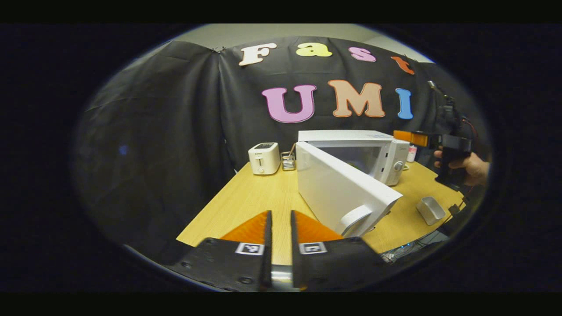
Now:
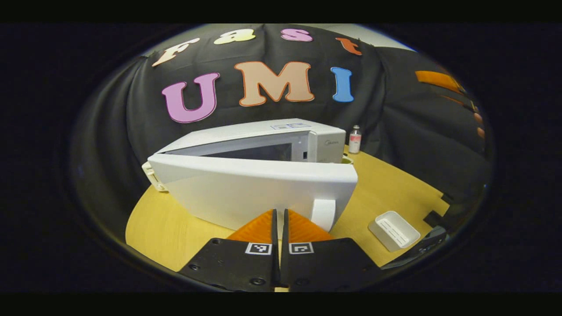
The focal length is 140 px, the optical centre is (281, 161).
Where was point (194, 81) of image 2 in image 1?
[294, 89]
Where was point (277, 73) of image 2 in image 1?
[359, 92]
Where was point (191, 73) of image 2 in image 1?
[289, 81]
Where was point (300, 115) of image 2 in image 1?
[375, 128]
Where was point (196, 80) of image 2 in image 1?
[295, 88]
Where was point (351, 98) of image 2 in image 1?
[411, 116]
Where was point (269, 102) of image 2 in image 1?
[353, 115]
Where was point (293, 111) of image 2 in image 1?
[369, 124]
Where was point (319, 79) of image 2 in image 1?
[388, 99]
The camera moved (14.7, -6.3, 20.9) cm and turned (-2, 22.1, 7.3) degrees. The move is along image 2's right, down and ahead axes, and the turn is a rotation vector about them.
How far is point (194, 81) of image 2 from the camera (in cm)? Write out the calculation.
In image 1: (294, 89)
Lens distortion: too large to triangulate
Estimated depth ≈ 46.0 cm
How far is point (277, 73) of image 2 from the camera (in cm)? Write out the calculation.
In image 1: (359, 92)
Lens distortion: too large to triangulate
Estimated depth ≈ 54.4 cm
